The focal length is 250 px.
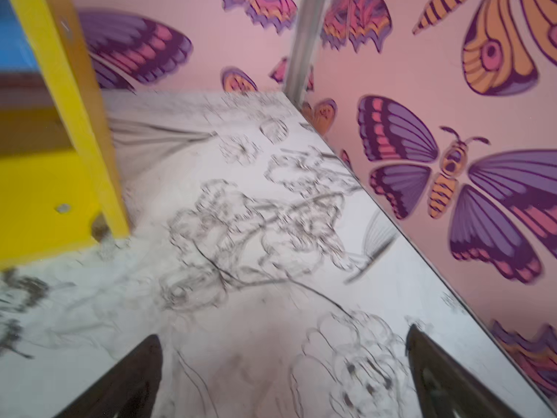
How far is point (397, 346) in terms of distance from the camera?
20.5cm

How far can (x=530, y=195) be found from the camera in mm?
225

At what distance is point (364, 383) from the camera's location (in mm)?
183

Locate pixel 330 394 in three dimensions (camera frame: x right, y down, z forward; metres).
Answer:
(0.036, 0.121, 0.174)

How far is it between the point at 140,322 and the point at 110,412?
4.91 inches

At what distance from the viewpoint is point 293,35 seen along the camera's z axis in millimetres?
458

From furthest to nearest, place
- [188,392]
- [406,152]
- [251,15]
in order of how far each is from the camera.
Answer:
[251,15] > [406,152] > [188,392]

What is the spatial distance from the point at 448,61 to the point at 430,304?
243 mm

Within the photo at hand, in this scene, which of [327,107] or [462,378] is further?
[327,107]

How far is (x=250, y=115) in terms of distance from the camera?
1.306ft

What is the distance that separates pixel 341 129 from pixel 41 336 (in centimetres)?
43.6

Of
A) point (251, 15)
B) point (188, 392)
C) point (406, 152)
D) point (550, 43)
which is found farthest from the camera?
point (251, 15)

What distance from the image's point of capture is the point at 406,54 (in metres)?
0.30

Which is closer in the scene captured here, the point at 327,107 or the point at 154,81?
the point at 154,81

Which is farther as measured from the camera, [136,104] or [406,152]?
[136,104]

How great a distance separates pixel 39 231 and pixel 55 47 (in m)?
0.14

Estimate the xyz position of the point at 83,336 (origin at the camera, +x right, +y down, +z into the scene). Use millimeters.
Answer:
(-129, 79, 169)

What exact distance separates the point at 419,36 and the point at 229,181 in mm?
275

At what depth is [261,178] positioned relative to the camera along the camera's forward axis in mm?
306

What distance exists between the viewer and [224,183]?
0.942 ft

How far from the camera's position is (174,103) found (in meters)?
0.37

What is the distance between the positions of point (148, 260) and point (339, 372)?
173 mm

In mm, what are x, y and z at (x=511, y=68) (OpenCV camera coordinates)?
(214, -121, 221)
